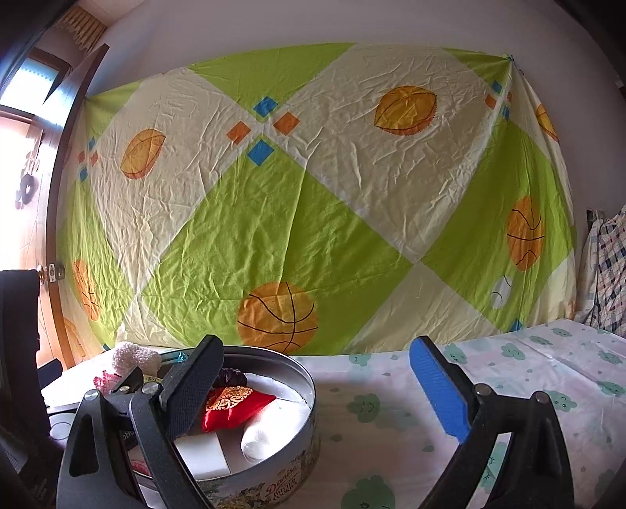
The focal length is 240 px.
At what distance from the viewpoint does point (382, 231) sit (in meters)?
0.385

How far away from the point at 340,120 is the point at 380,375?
0.439 metres

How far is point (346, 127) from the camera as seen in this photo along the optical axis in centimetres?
36.8

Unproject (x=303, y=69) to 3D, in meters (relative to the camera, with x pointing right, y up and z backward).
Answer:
(-0.024, 0.401, -0.360)

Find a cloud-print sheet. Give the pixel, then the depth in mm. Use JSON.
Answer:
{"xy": [391, 411], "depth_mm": 253}

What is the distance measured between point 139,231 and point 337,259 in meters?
0.413

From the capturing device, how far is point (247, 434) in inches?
7.19

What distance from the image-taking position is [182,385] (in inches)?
2.79

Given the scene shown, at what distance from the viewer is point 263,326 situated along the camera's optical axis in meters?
0.414

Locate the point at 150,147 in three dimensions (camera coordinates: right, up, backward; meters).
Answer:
(-0.365, 0.268, -0.386)

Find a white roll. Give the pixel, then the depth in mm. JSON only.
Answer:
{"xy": [256, 444], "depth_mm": 172}

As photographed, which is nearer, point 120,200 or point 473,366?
point 473,366

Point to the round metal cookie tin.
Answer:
[270,486]

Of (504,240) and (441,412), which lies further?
(504,240)

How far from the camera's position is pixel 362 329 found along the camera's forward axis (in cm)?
43.1

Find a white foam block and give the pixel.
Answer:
[204, 454]

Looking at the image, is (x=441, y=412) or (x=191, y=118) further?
(x=191, y=118)

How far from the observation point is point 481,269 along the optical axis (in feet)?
1.325

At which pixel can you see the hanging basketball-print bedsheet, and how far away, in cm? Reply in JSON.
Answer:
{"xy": [313, 196], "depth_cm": 38.2}

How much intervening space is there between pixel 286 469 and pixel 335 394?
18.4 centimetres

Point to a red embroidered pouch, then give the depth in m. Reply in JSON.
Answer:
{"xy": [235, 405], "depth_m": 0.206}

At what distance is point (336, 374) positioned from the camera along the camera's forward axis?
0.370 m

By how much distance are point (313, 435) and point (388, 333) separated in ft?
0.953
